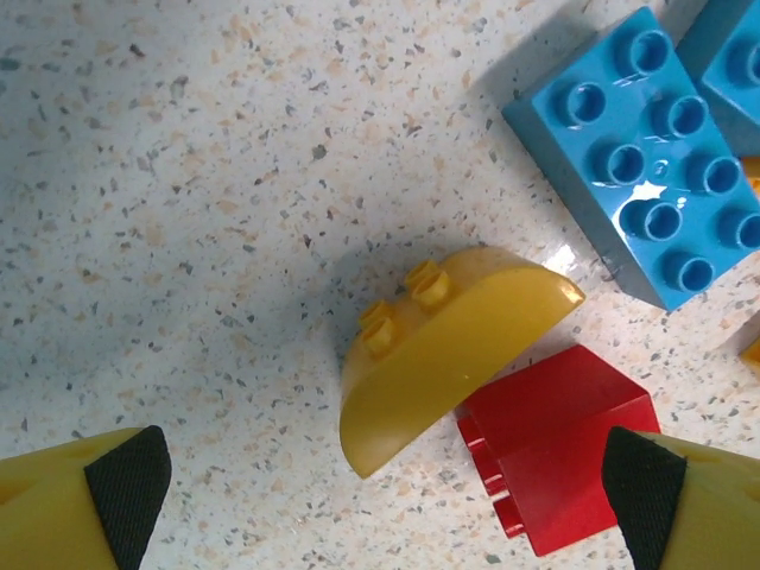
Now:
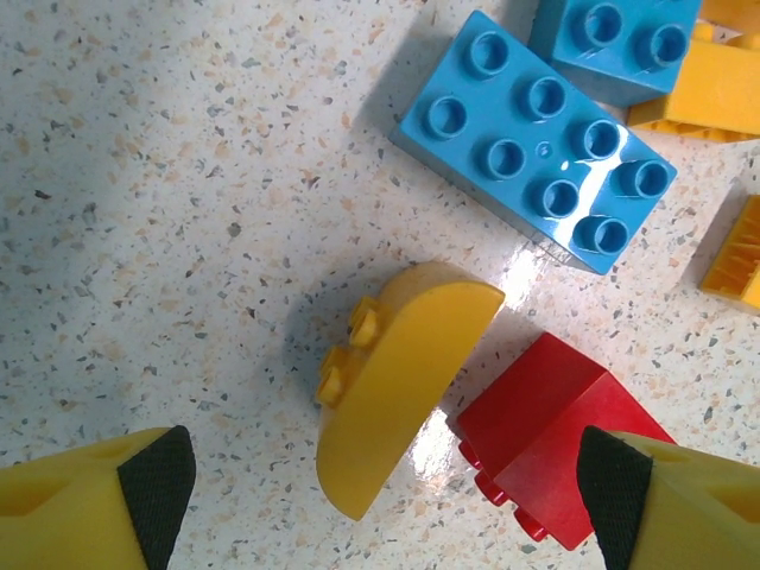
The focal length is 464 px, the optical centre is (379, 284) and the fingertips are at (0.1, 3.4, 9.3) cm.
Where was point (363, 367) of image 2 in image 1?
[420, 328]
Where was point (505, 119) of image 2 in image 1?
[636, 125]
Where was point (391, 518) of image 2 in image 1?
[373, 490]
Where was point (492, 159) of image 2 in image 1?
[612, 161]
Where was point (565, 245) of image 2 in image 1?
[645, 270]
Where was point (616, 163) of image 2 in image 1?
[722, 205]
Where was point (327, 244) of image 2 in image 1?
[405, 196]
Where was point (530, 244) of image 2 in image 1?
[599, 261]
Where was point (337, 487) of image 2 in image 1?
[354, 441]
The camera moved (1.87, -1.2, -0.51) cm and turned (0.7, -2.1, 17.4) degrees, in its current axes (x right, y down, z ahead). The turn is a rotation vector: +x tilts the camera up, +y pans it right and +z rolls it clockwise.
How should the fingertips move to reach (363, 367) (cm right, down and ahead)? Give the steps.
In image 1: (420, 328)
Lens distortion: small
Corrected for the turn = (420, 328) rotated by (-0.7, 2.1, -17.4) degrees = (449, 317)
Parallax in x = 449 - 363 = 86 px
Pixels from centre = 449 - 379 = 70 px
Depth = (focal length * move right - pixels from centre * move ahead) / parallax = (464 * 1.87 - 70 * (-0.51)) / 86 = (867.68 - (-35.7)) / 86 = 903.38 / 86 = 10.5 cm
Right of the camera = (x - centre x) * depth / focal length = (363 - 379) * 10.5 / 464 = -0.4 cm
Down from the camera = (y - centre y) * depth / focal length = (367 - 284) * 10.5 / 464 = 1.9 cm
Offset = (right, down, depth) - fingertips = (-0.4, 1.9, 10.5) - (0.1, 3.4, 9.3) = (-0.5, -1.5, 1.2) cm
Is that point where the fingertips would close? no
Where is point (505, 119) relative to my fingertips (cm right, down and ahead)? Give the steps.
In image 1: (636, 125)
Lens distortion: small
Corrected for the turn = (636, 125) rotated by (-0.7, 2.1, -17.4) degrees = (597, 55)
Parallax in x = 597 - 505 = 92 px
Pixels from centre = 597 - 379 = 218 px
Depth = (focal length * move right - pixels from centre * move ahead) / parallax = (464 * 1.87 - 218 * (-0.51)) / 92 = (867.68 - (-111.18)) / 92 = 978.86 / 92 = 10.6 cm
Right of the camera = (x - centre x) * depth / focal length = (505 - 379) * 10.6 / 464 = 2.9 cm
Down from the camera = (y - centre y) * depth / focal length = (119 - 284) * 10.6 / 464 = -3.8 cm
Offset = (right, down, depth) - fingertips = (2.9, -3.8, 10.6) - (0.1, 3.4, 9.3) = (2.8, -7.2, 1.3) cm
Is that point where the fingertips would close? no
